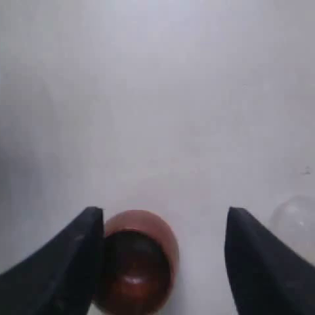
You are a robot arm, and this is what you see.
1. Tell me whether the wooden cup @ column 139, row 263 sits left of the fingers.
yep
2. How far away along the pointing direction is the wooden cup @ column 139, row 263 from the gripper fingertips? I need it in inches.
6
